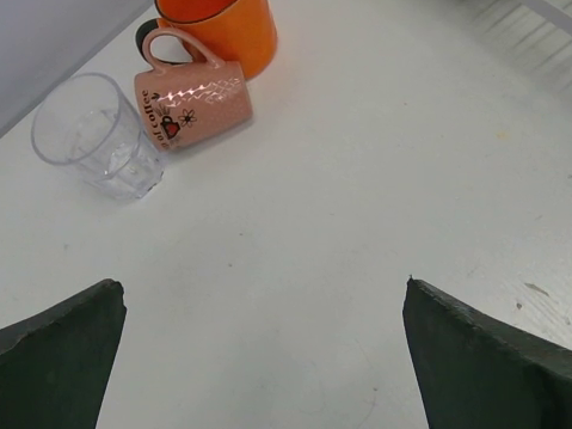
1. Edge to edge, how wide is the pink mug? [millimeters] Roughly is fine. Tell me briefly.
Something like 88 mm.
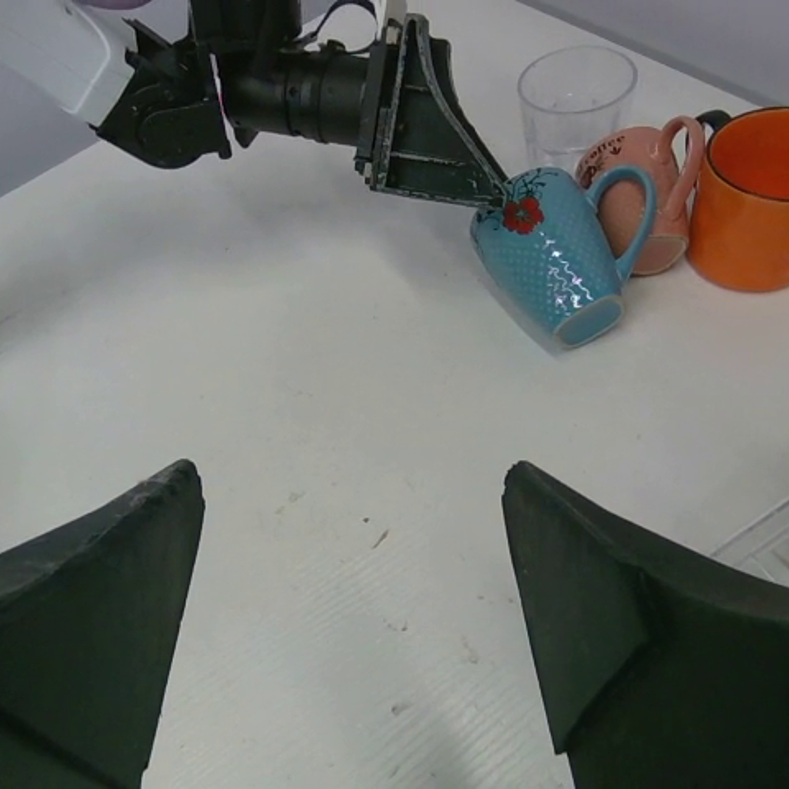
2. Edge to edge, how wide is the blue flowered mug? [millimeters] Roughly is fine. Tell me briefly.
Something like 112 mm.
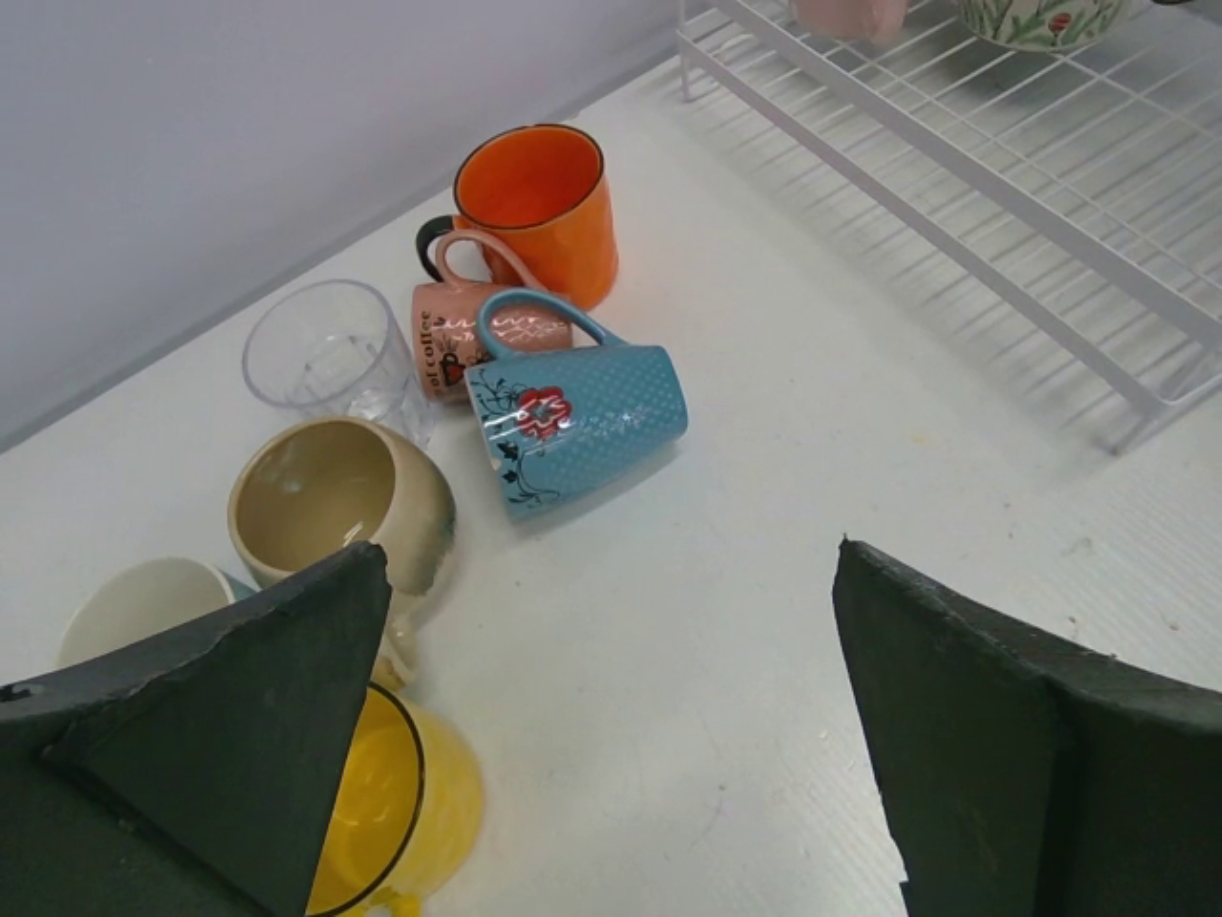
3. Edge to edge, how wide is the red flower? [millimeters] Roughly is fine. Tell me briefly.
Something like 25 mm.
